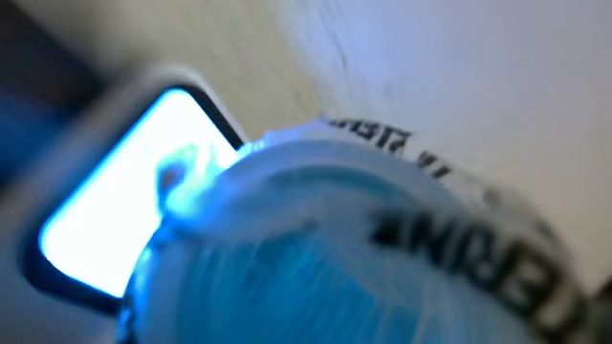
### What is the distance between the camera and the surface at (85, 18)? Answer in a sentence.
The picture puts the surface at (85, 18) at a depth of 16.5 centimetres.

